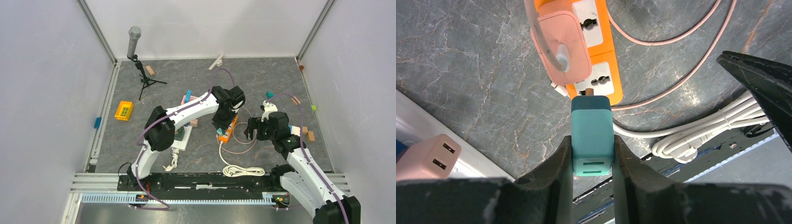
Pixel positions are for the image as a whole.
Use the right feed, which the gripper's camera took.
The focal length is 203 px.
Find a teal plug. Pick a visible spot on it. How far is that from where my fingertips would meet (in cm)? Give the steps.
Where the fingertips would meet: pixel (594, 138), depth ≈ 14.9 cm
Teal plug: pixel (592, 125), depth ≈ 12.6 cm
Ahead = object depth - fingertip depth = 12.6 - 14.9 = -2.3 cm
Right of the fingertips ≈ -0.1 cm
Down from the fingertips ≈ -1.0 cm
Distance = √(ahead² + right² + down²) = √((-2.3)² + (-0.1)² + (-1.0)²) = 2.5 cm
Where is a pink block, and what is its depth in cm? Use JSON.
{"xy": [433, 156], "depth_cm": 16.3}
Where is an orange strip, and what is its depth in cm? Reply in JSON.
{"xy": [601, 83], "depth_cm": 18.3}
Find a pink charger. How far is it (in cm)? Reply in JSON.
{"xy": [560, 46], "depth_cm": 11.0}
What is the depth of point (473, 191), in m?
0.033
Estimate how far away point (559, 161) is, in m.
0.092
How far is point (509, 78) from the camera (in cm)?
19.8
